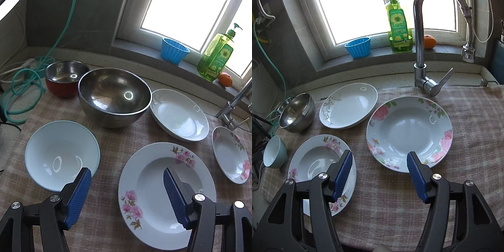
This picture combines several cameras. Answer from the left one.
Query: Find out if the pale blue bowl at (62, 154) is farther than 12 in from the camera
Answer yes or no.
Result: No
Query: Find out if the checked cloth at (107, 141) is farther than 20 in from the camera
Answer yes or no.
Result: No
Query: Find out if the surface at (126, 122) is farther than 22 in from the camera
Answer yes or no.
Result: No
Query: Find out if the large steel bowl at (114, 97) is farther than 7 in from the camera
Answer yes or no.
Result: Yes
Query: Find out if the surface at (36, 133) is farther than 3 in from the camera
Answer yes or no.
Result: Yes
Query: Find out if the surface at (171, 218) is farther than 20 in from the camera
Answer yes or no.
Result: No
